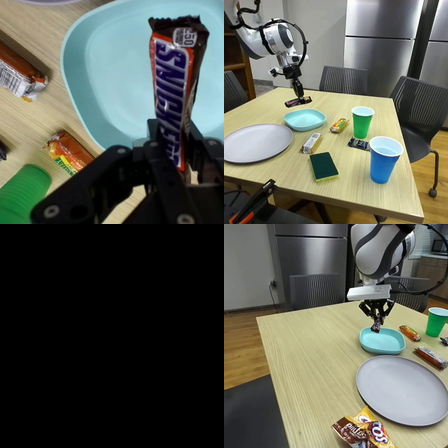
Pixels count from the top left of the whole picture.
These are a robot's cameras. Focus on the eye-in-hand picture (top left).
The actual distance between the turquoise bowl located at <114, 62> and the point at <131, 26> is close to 4.4 centimetres.
Checking the point at <5, 166> against the turquoise bowl located at <114, 62>, the one with less depth is the turquoise bowl located at <114, 62>.
Of the point at <54, 175> and the point at <116, 87>, the one in front from the camera's view is the point at <116, 87>.
The distance between the lens and the point at <214, 14> is 19.8 centimetres.
